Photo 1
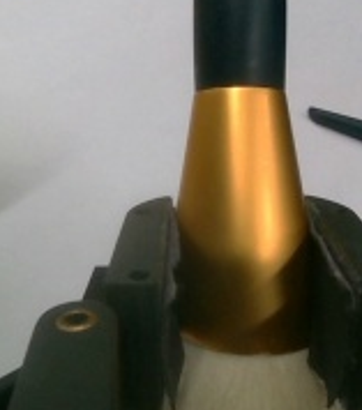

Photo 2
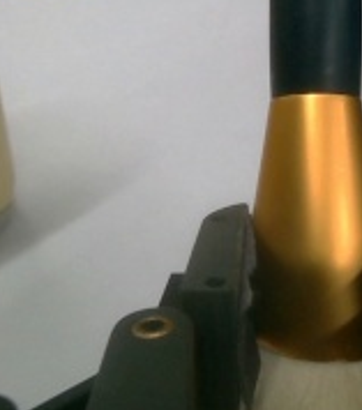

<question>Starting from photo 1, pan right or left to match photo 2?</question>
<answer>left</answer>
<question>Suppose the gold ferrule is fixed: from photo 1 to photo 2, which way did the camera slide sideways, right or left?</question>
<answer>left</answer>
